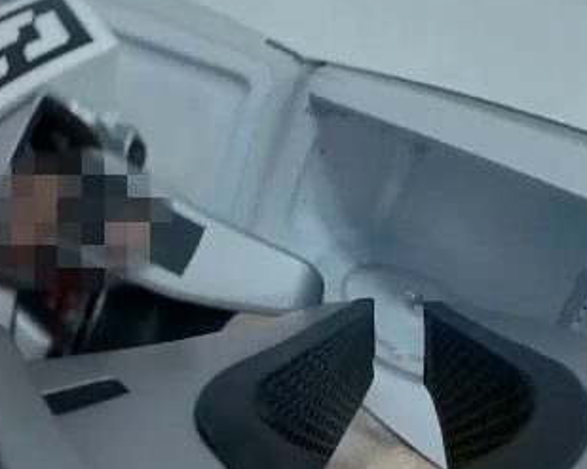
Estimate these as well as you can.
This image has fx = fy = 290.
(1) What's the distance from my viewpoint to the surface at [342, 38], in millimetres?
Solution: The depth is 558 millimetres.
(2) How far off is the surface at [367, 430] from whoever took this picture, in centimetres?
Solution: About 21.1 centimetres.
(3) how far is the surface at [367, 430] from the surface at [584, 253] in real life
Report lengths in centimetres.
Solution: About 30.3 centimetres apart.
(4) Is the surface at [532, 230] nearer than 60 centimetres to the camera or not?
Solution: Yes
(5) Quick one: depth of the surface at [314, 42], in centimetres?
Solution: The depth is 55.6 centimetres.
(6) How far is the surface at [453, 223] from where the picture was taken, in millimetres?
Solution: It's roughly 382 millimetres from the lens.
